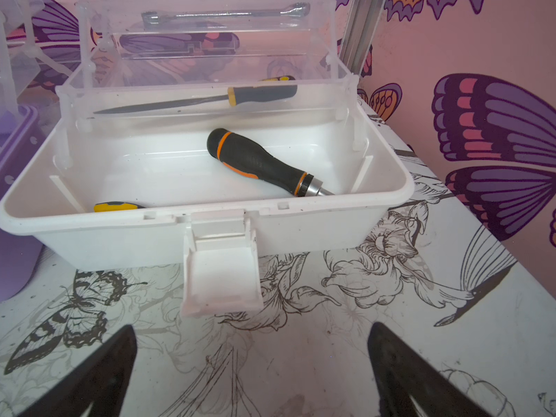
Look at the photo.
Can you estimate how far the spot at (114, 164) is from the spot at (516, 361)? Answer in inches. Write numbers in words.
Answer:
fourteen inches
How much distance lies between the spot at (477, 246) and the spot at (435, 98), point to point? Answer in inches. Write numbers in words.
Answer:
seven inches
Work out whether the spot at (460, 217) or the spot at (153, 291) is the more distant one.
Answer:
the spot at (460, 217)
i need the depth for the spot at (114, 164)
Answer in inches. Write numbers in words.
Answer:
nine inches
Depth to the spot at (516, 361), please. Answer in inches. Write numbers in words.
Answer:
seven inches
Along the camera's viewing axis, how much farther is the spot at (435, 98) than the spot at (14, 239)? Answer in inches. Write numbers in words.
Answer:
seven inches
Has the spot at (477, 246) got more than 6 inches of space between it and the camera?
Answer:
yes
